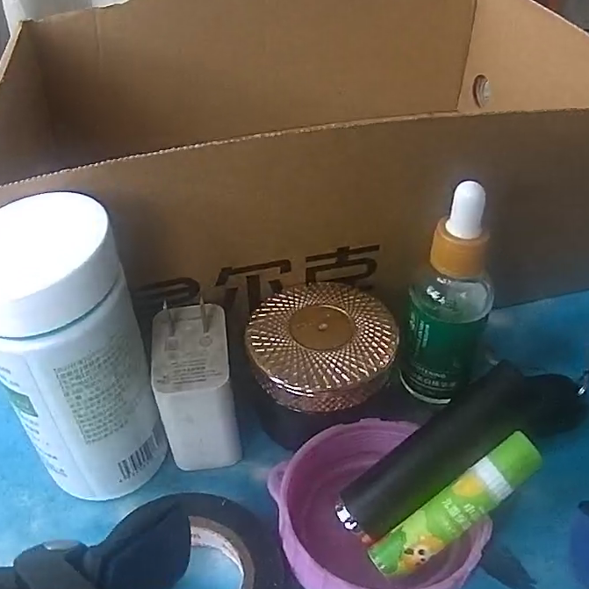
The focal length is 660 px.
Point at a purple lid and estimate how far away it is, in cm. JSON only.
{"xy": [321, 531], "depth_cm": 22.0}
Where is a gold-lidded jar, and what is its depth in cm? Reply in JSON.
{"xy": [323, 355], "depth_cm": 23.7}
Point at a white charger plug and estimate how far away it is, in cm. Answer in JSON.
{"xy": [194, 391], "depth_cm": 21.9}
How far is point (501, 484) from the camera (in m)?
0.212
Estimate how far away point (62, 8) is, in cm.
110.5
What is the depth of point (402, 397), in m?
0.285
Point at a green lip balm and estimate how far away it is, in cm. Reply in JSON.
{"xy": [453, 505], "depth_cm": 21.3}
